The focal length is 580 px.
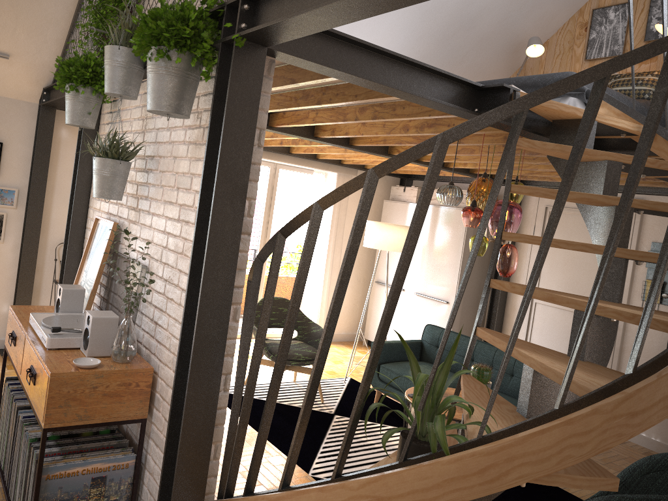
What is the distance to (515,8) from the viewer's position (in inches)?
239

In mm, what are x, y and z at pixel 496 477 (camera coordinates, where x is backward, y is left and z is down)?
(-1683, -474, 733)

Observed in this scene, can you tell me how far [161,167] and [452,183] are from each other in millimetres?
2162

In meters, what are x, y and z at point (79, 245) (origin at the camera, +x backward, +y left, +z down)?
(-3.95, 1.74, 0.13)

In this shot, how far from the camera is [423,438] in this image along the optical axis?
1961 mm

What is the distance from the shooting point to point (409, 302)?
23.7 feet

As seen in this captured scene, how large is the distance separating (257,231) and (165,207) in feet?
14.8

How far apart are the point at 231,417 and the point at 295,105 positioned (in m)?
1.93

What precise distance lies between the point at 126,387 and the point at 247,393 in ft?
1.94

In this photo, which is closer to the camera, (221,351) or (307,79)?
(221,351)

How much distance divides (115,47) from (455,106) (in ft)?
5.53

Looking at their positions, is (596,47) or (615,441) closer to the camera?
(615,441)

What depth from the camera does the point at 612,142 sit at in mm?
3522

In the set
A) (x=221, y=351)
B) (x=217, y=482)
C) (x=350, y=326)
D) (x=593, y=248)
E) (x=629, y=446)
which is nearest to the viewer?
(x=221, y=351)

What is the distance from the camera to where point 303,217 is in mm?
2114

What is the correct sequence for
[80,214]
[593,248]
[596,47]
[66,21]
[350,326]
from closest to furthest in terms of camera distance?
[593,248] < [80,214] < [66,21] < [596,47] < [350,326]

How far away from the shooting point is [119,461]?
257 centimetres

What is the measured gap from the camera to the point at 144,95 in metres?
3.19

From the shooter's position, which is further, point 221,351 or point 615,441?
point 221,351

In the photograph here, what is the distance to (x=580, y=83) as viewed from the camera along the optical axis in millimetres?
1707

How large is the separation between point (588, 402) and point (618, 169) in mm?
1475

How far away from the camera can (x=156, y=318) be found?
8.89 feet

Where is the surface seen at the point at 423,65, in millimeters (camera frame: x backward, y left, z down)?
(-2640, -410, -732)
